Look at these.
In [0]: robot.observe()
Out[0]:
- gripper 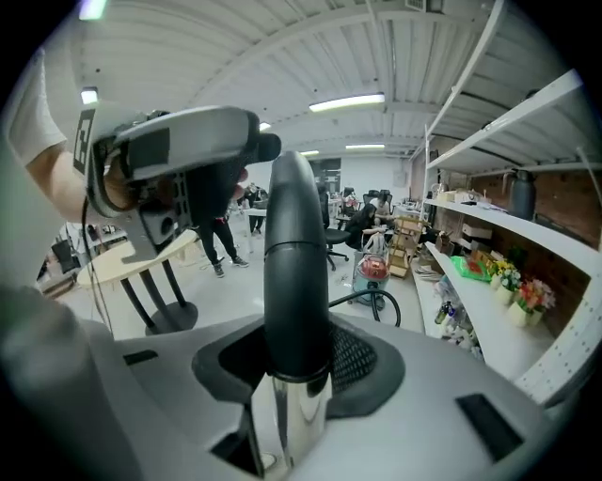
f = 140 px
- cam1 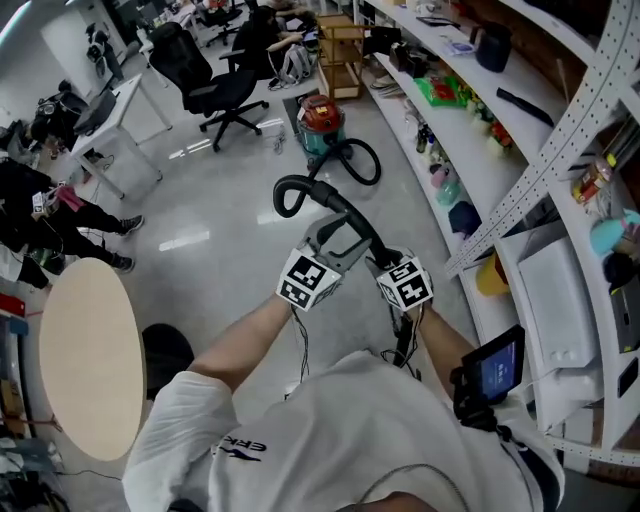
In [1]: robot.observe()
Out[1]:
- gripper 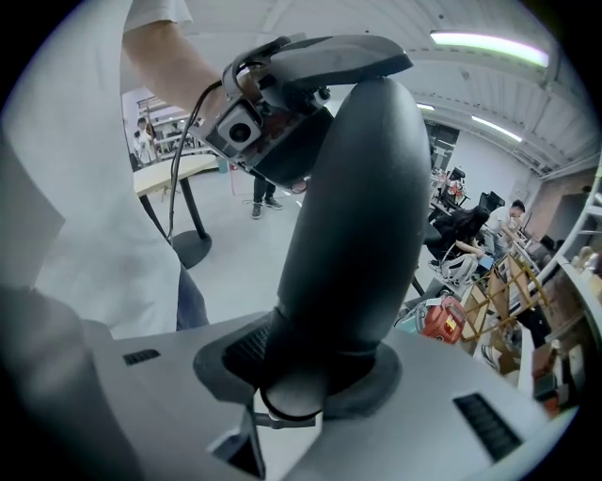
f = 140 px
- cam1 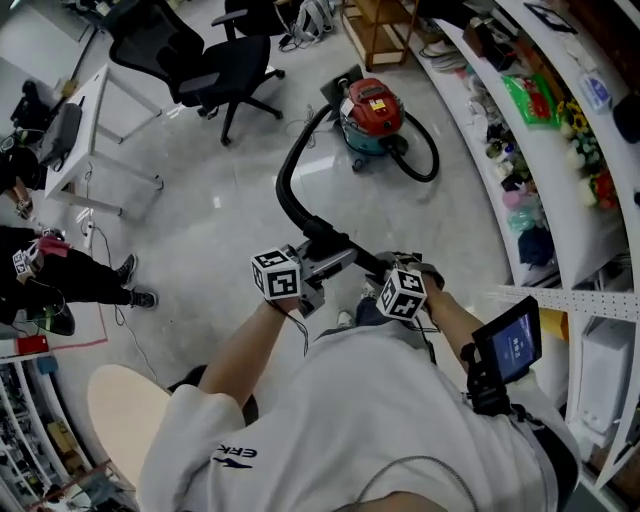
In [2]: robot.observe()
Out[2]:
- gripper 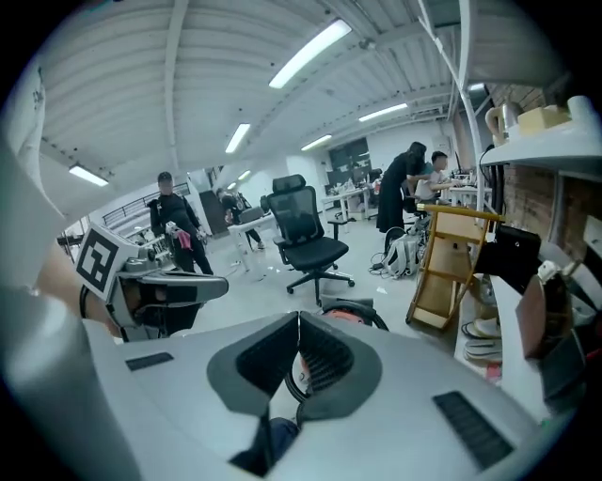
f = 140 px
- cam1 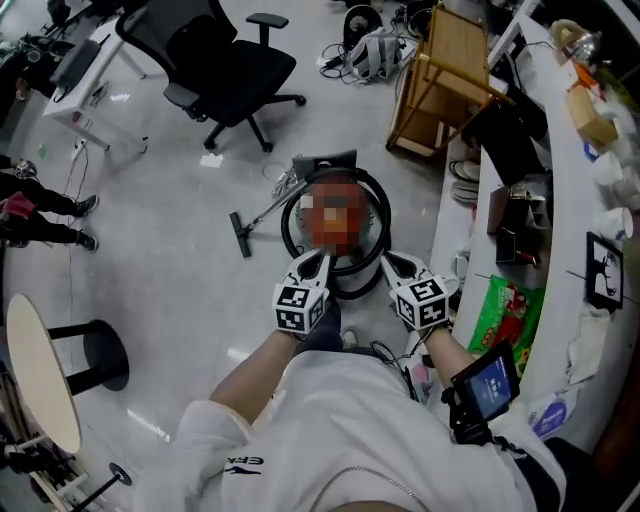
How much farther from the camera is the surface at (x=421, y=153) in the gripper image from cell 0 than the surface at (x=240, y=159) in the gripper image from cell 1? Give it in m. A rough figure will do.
3.0 metres
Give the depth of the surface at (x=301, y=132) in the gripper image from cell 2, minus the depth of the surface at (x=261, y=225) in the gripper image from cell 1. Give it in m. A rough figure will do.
2.2 metres
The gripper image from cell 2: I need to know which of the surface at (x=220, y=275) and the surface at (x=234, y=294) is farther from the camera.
The surface at (x=220, y=275)
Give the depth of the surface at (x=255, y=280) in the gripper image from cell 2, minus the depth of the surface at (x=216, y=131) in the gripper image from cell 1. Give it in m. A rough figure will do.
1.8 metres
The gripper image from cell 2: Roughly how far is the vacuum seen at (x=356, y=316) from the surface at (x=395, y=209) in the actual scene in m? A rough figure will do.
1.7 metres
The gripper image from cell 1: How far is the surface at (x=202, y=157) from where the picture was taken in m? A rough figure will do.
0.9 metres
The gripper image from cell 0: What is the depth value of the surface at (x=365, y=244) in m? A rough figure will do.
2.3 metres
